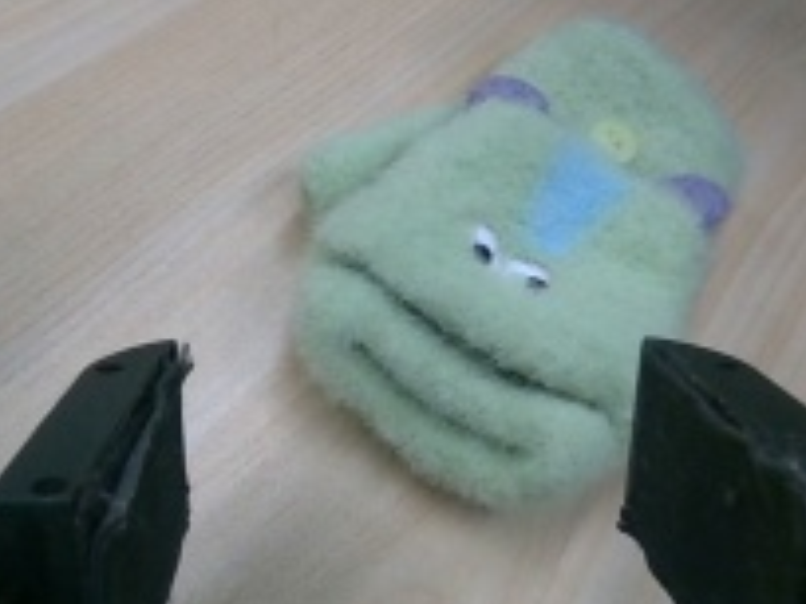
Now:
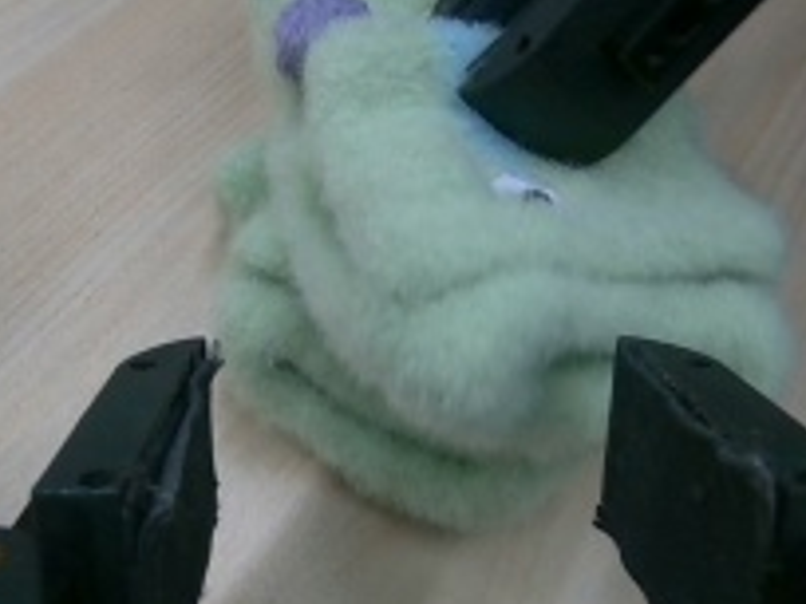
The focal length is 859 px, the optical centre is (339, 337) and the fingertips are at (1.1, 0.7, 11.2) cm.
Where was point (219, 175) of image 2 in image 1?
[304, 164]
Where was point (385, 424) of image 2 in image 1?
[443, 410]
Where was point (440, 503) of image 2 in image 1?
[488, 485]
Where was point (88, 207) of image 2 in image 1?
[176, 178]
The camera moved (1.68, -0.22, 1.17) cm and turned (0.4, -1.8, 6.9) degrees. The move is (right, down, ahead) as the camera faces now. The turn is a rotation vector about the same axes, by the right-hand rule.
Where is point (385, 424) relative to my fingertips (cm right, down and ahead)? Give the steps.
In image 1: (443, 410)
Lens distortion: small
Corrected for the turn = (443, 410) rotated by (-0.4, 1.8, -6.9) degrees = (479, 402)
Parallax in x = 479 - 385 = 94 px
Pixels from centre = 479 - 339 = 140 px
Depth = (focal length × move right - pixels from centre × move ahead) / parallax = (859 × 1.68 - 140 × 1.17) / 94 = (1443.12 - 163.8) / 94 = 1279.32 / 94 = 13.6 cm
Right of the camera = (x - centre x) × depth / focal length = (385 - 339) × 13.6 / 859 = 0.7 cm
Down from the camera = (y - centre y) × depth / focal length = (424 - 337) × 13.6 / 859 = 1.4 cm
Offset = (right, down, depth) - fingertips = (0.7, 1.4, 13.6) - (1.1, 0.7, 11.2) = (-0.4, 0.7, 2.4) cm
Would the fingertips close on that exact spot? no
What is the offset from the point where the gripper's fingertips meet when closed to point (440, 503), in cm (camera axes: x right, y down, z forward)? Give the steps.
In image 1: (488, 485)
Lens distortion: small
Corrected for the turn = (488, 485) rotated by (-0.4, 1.8, -6.9) degrees = (533, 471)
Parallax in x = 533 - 440 = 93 px
Pixels from centre = 533 - 339 = 194 px
Depth = (focal length × move right - pixels from centre × move ahead) / parallax = (859 × 1.68 - 194 × 1.17) / 93 = (1443.12 - 226.98) / 93 = 1216.14 / 93 = 13.1 cm
Right of the camera = (x - centre x) × depth / focal length = (440 - 339) × 13.1 / 859 = 1.5 cm
Down from the camera = (y - centre y) × depth / focal length = (503 - 337) × 13.1 / 859 = 2.5 cm
Offset = (right, down, depth) - fingertips = (1.5, 2.5, 13.1) - (1.1, 0.7, 11.2) = (0.4, 1.8, 1.9) cm
Would the fingertips close on that exact spot? no
